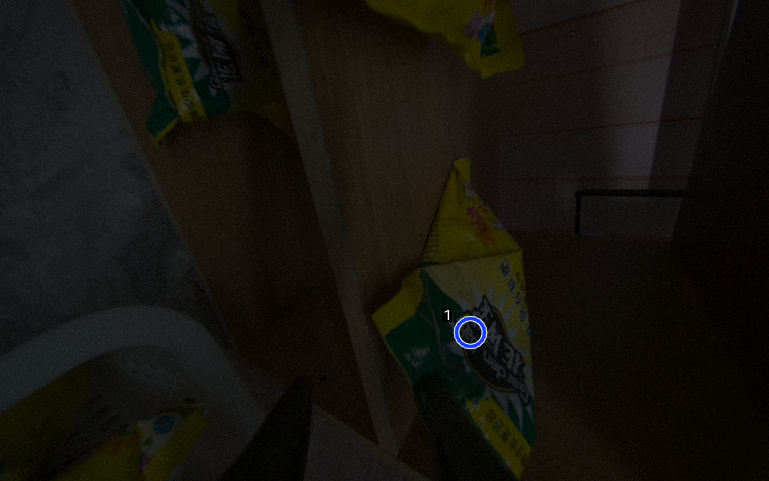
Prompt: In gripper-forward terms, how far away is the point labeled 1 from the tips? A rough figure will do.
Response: 3 centimetres.

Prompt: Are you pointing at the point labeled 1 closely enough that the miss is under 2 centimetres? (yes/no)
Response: No.

